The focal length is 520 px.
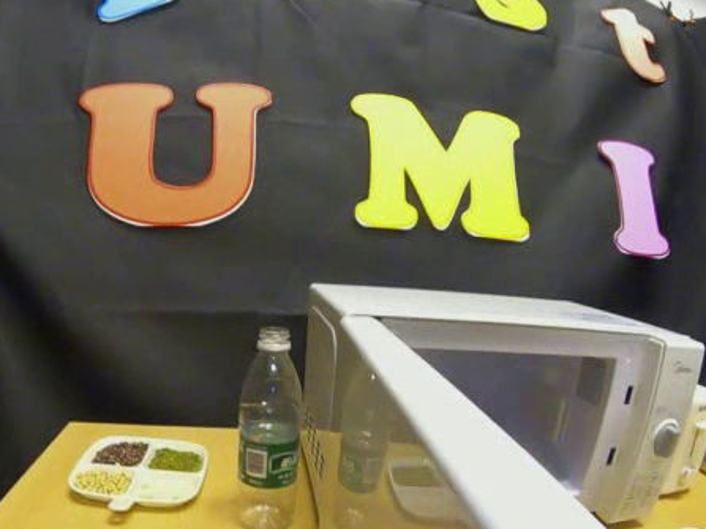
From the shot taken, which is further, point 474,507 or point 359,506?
point 359,506

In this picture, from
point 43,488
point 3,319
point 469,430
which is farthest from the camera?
point 3,319

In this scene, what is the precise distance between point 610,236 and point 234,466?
0.871 m

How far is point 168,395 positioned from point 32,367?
22.5 cm

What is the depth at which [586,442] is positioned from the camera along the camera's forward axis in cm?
46.0

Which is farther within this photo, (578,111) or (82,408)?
(578,111)

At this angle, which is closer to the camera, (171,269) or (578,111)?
(171,269)

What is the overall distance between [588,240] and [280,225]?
0.602m

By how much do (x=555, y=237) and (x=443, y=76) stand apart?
39.2 centimetres

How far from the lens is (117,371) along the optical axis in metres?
0.679

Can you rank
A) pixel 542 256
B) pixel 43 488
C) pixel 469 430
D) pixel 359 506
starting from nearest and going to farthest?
pixel 469 430 < pixel 359 506 < pixel 43 488 < pixel 542 256

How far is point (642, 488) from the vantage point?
0.438m

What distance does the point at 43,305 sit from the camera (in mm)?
650

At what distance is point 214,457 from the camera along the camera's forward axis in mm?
546

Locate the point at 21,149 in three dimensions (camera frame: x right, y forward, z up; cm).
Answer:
(-49.1, 65.7, 24.2)

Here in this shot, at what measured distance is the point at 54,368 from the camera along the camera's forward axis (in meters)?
0.659

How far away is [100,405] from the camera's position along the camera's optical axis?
674mm

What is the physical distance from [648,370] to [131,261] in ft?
2.252

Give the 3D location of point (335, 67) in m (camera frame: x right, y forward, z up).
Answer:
(-0.010, 0.839, 0.401)

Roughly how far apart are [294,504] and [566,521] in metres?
0.387

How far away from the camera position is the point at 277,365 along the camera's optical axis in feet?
1.388

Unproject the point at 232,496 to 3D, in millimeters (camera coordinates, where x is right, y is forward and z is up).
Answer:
(-118, 455, -269)

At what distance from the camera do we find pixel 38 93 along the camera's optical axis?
67.5 centimetres
